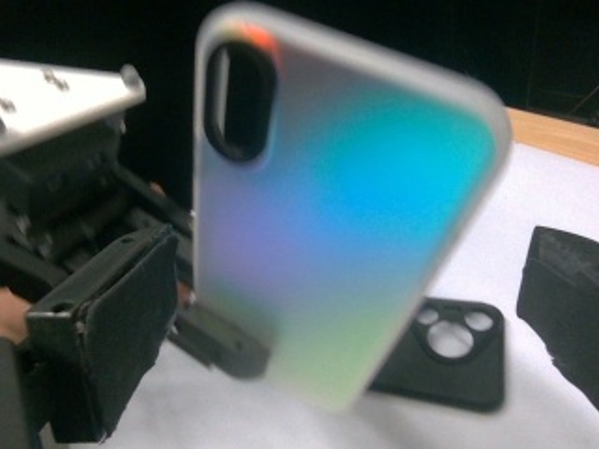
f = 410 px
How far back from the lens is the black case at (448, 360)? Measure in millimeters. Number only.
258
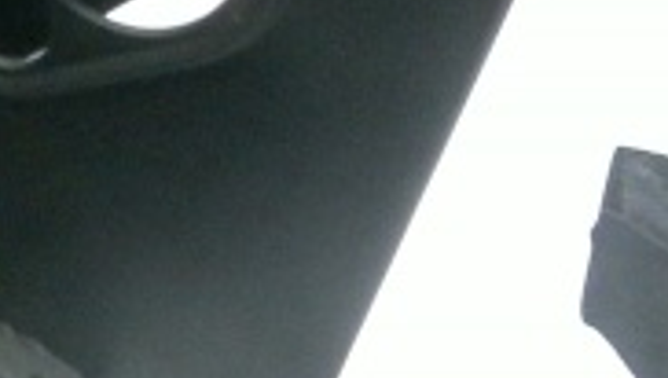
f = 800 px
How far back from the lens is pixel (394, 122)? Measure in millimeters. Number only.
114
